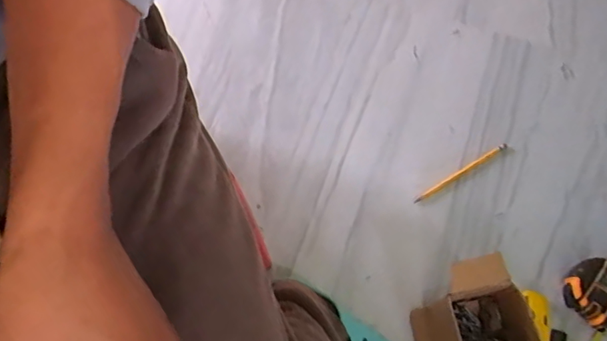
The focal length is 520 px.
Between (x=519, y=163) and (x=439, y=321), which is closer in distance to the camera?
(x=439, y=321)

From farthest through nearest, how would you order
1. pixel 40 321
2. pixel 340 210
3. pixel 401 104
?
pixel 401 104 > pixel 340 210 > pixel 40 321

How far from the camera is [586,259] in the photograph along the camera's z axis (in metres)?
0.836

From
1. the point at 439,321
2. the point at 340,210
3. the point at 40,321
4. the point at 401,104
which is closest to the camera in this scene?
the point at 40,321

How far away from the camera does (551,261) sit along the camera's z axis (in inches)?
34.04

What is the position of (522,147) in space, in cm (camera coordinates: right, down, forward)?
(38.6, -4.1, 91.6)

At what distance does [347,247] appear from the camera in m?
0.819

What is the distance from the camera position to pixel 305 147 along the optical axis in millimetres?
873

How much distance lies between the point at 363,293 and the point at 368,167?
0.203 m

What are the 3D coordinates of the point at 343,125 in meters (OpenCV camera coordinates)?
(0.069, -0.078, 0.897)

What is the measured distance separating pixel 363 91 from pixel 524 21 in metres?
0.357

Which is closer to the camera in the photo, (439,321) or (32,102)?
(32,102)

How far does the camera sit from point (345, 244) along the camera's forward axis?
2.687ft

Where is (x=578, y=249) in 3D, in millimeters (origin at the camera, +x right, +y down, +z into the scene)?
(457, 132, 865)

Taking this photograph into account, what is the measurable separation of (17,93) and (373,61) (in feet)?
2.614

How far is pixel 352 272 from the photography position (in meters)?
0.804

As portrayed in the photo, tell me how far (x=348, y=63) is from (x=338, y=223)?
311 millimetres

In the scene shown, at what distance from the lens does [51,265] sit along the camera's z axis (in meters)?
0.201

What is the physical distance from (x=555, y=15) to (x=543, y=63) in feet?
0.282

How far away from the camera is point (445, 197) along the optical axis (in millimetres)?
834

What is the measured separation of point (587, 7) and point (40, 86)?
0.941m

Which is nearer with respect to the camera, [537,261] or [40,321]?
[40,321]

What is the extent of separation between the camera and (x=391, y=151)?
87.8cm
